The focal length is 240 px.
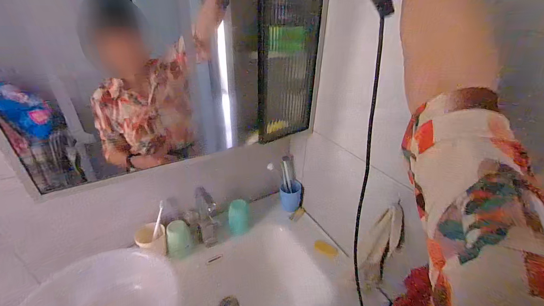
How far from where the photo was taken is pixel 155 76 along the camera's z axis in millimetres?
852

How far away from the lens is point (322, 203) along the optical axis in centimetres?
75.0

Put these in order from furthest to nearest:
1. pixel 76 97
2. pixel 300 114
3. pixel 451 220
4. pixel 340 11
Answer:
pixel 76 97 > pixel 300 114 > pixel 340 11 > pixel 451 220

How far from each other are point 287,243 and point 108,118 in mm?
754

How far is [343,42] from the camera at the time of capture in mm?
521

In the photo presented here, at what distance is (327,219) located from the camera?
0.74 meters

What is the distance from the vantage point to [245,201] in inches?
30.65

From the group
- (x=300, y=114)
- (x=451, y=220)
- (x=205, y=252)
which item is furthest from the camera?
(x=205, y=252)

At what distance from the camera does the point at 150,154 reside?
89.4 centimetres

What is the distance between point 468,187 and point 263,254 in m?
0.69

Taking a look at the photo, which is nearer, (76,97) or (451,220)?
(451,220)

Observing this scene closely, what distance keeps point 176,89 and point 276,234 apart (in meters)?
0.62

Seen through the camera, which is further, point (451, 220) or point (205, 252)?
point (205, 252)

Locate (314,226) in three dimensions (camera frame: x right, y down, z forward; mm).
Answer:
(143, 250, 819)

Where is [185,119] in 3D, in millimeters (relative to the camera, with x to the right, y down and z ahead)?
(-330, -129, 918)

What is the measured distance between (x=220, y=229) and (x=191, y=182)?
0.551ft

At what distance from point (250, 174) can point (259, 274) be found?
0.31 metres

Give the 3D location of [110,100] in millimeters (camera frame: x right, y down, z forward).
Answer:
(-552, -180, 820)

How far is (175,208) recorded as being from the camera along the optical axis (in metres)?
0.69

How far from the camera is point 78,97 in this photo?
838 millimetres

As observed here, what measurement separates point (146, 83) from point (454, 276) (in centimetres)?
95.2

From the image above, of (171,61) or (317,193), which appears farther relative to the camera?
(171,61)

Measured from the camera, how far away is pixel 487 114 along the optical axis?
0.590 feet
